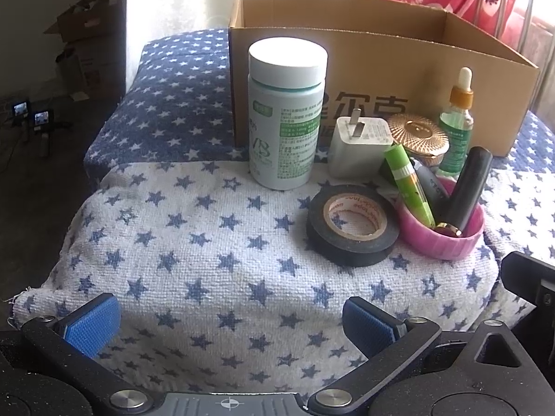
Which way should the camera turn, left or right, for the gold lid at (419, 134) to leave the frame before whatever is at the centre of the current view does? left
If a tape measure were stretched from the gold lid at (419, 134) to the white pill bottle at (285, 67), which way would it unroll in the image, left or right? left
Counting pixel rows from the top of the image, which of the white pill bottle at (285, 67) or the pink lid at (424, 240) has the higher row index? the pink lid
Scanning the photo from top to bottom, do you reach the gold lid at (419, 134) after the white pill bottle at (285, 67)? yes
